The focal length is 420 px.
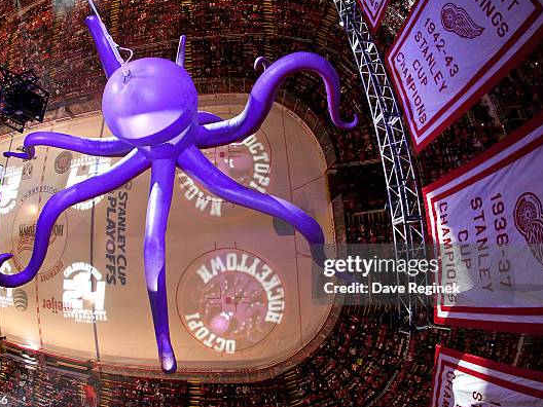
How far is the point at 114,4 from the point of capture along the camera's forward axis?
7.86 meters

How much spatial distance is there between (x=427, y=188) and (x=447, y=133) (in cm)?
252

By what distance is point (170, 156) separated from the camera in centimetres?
468

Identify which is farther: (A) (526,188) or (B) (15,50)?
(B) (15,50)

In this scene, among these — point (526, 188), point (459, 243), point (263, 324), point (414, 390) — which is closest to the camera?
point (526, 188)

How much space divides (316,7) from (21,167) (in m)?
5.84

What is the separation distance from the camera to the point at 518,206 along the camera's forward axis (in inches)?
145

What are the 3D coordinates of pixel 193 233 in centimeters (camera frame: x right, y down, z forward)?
(-111, 43, 605)

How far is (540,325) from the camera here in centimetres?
350

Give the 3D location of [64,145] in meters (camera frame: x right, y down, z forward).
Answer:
(-2.53, -0.71, 5.09)

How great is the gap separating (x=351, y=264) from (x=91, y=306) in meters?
3.95

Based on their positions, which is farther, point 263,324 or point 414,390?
point 414,390

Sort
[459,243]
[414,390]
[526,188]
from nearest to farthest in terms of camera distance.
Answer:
[526,188] → [459,243] → [414,390]

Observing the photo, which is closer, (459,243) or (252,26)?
(459,243)

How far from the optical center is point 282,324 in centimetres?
602

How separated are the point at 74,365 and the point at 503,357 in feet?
22.4

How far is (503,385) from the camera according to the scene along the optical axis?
14.1 feet

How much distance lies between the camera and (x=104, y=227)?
6308 millimetres

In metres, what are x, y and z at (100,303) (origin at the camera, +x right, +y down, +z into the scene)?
(-2.54, 1.49, 6.19)

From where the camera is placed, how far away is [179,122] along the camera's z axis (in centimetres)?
418

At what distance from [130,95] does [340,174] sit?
3.80m

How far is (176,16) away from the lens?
780 cm

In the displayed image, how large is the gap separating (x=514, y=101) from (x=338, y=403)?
5514 millimetres
